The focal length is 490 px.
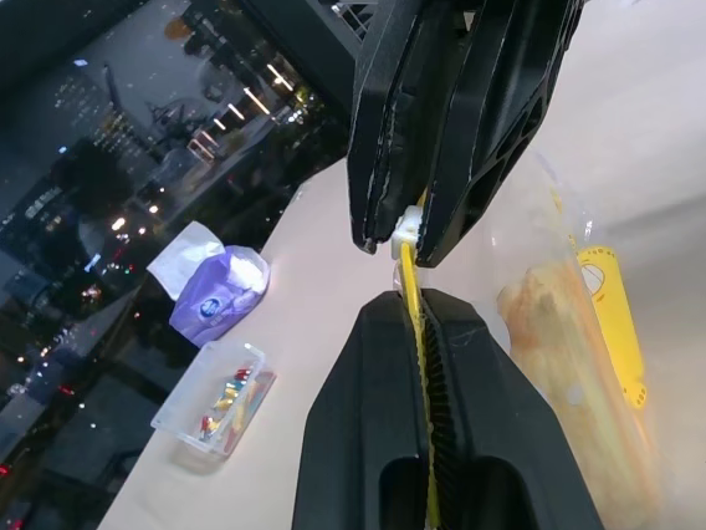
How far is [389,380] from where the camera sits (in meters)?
0.07

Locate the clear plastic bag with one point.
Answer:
(548,276)

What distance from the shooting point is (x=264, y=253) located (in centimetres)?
73.3

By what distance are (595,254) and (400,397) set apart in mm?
172

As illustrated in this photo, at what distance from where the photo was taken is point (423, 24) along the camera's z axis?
99mm

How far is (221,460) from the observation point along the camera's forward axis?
1.374 feet

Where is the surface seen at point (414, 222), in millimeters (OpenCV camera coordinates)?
(12, -9, 100)

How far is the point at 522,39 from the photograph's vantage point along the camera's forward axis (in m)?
0.09

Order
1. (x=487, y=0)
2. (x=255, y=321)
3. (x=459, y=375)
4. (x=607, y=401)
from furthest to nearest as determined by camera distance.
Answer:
(x=255, y=321) → (x=607, y=401) → (x=487, y=0) → (x=459, y=375)

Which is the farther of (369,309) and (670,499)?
(670,499)

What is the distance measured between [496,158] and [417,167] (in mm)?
16

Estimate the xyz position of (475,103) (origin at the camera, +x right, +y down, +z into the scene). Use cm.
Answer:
(2.2, -2.9, 8.8)

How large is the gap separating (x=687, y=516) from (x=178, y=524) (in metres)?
0.37

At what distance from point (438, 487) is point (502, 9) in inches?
3.40

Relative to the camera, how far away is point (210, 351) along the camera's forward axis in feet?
1.92

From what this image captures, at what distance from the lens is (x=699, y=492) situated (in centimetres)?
17.3

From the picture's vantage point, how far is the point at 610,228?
28.2cm

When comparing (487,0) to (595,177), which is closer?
(487,0)
